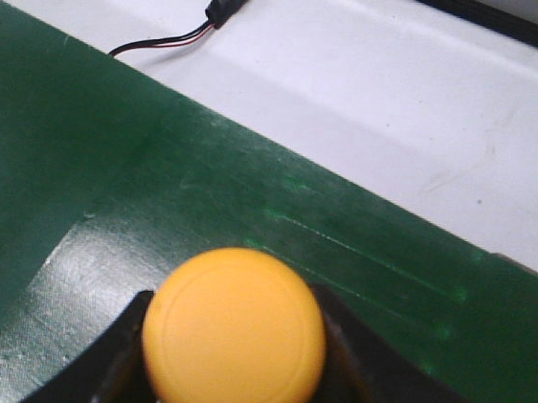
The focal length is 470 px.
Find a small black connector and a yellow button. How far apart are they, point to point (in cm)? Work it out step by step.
Small black connector: at (224, 0), depth ~ 32.1 cm
Yellow button: at (235, 333), depth ~ 9.0 cm
Gap across the image ~ 15.9 cm
Depth gap = 32.1 - 9.0 = 23.1 cm
Straight-line distance = sqrt(gap across the image**2 + depth gap**2) = sqrt(15.9**2 + 23.1**2) = 28.0 cm
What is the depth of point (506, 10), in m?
0.299
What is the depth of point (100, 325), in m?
0.177
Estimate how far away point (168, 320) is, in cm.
9.2
